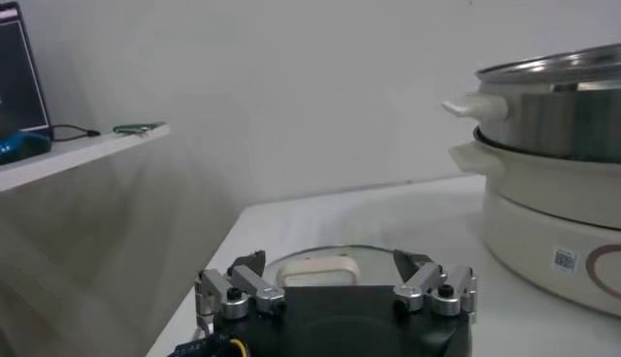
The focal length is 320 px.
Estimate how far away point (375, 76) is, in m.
0.623
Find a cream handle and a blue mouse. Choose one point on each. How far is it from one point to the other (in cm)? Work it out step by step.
Cream handle: pixel (483, 107), depth: about 32.0 cm
Blue mouse: pixel (24, 144), depth: about 38.7 cm
Difference in the image plane: about 52.6 cm
Depth difference = 38.7 - 32.0 = 6.7 cm
Distance = sqrt(difference in the image plane^2 + depth difference^2) = sqrt(52.6^2 + 6.7^2) = 53.0 cm
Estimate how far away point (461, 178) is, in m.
0.654
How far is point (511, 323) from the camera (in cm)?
29.8
